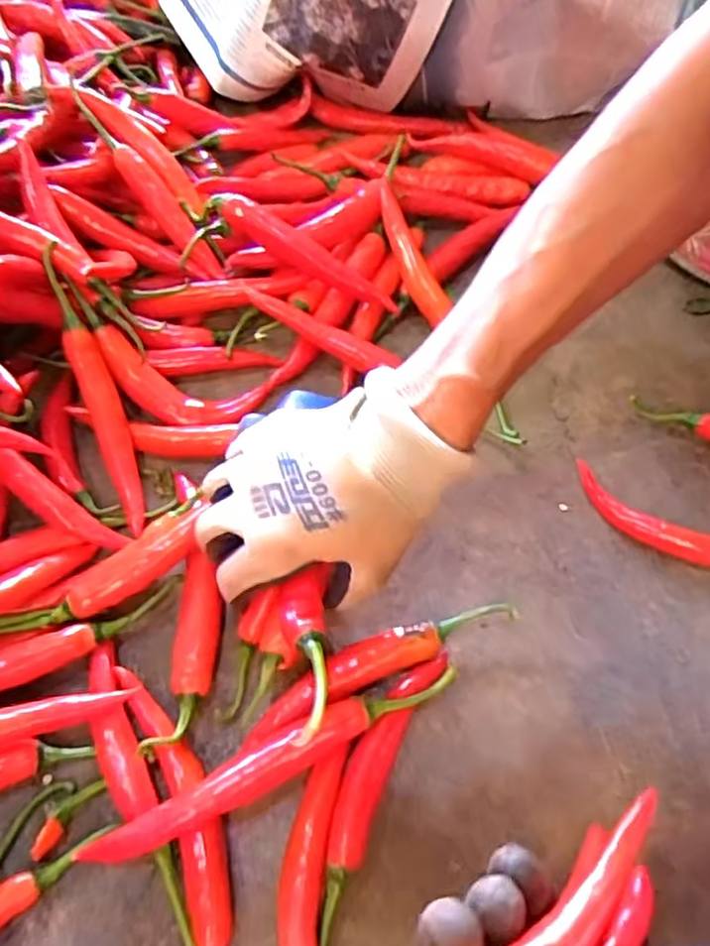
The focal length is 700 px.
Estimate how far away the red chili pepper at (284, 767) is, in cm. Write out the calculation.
Endpoints: (113, 863), (450, 668)
Physical size: about 18.1 cm
Size in pixels = sqrt((450 - 113)^2 + (863 - 668)^2) = 389 px
Distance from the camera = focal length * physical size / size in pixels = 700 * 18.1 / 389 = 32.6 cm
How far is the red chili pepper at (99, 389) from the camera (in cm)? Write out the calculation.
Endpoints: (45, 247), (144, 520)
Physical size: about 17.1 cm
Size in pixels = sqrt((144 - 45)^2 + (520 - 247)^2) = 290 px
Distance from the camera = focal length * physical size / size in pixels = 700 * 17.1 / 290 = 41.3 cm
